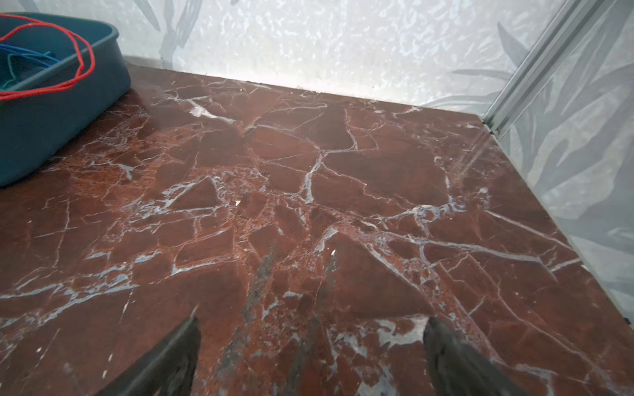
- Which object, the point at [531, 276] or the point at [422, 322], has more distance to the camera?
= point at [531, 276]
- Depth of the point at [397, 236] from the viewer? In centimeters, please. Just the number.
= 21.4
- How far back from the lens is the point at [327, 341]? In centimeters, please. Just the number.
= 15.5
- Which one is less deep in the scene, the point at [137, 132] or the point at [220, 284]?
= point at [220, 284]
